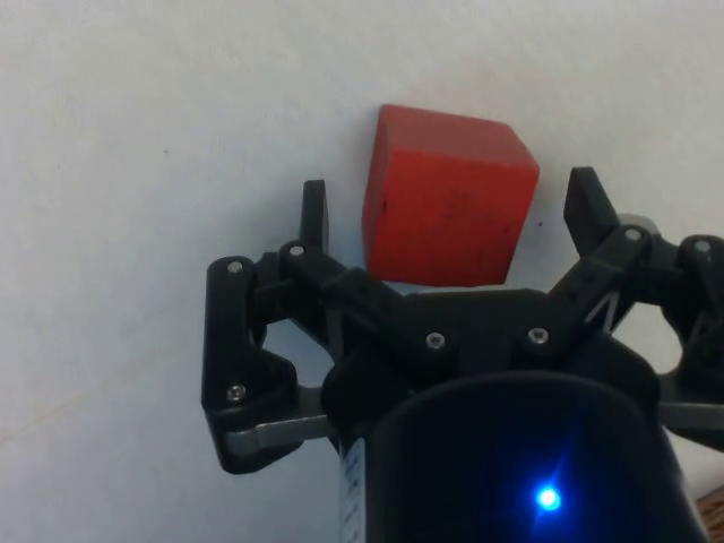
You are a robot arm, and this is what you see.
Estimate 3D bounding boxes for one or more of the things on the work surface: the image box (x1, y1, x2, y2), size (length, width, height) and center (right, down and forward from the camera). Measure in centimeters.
red block: [362, 105, 538, 286]; [4.9, 4.8, 5.6]; [2.6, -2.8, 24.8] cm

